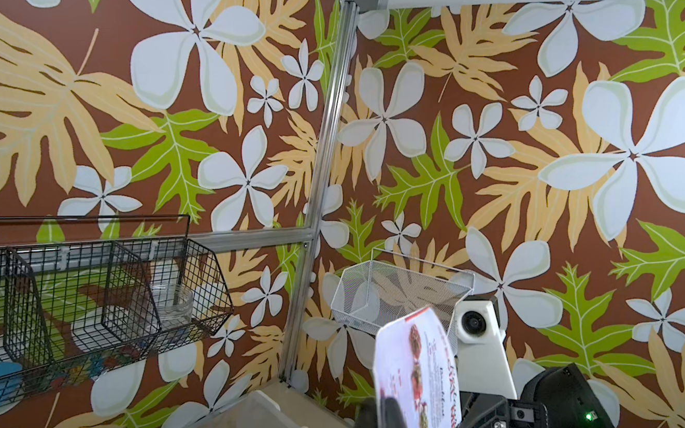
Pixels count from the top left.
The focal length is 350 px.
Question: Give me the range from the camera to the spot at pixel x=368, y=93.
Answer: Around 87.2 centimetres.

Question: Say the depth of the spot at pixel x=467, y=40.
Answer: Around 71.8 centimetres.

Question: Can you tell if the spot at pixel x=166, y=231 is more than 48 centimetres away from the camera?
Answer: Yes.

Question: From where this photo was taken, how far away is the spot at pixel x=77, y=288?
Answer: Around 56.6 centimetres.

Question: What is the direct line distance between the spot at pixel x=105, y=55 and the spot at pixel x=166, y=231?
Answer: Around 27.0 centimetres.

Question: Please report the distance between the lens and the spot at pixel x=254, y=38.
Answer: Around 70.2 centimetres.

